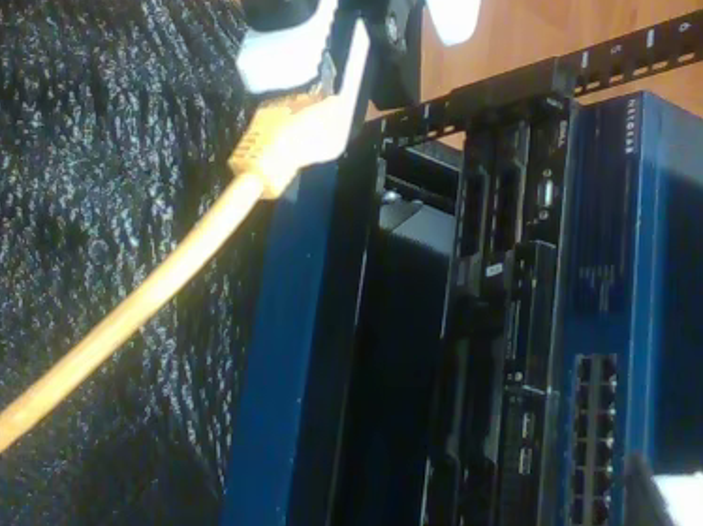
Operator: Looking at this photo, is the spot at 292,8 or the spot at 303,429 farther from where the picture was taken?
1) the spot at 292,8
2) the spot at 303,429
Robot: 2) the spot at 303,429
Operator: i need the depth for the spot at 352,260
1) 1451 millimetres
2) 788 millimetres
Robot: 2) 788 millimetres
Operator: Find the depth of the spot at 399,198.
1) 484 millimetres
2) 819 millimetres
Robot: 2) 819 millimetres
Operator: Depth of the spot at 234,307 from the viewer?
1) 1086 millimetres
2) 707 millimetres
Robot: 2) 707 millimetres
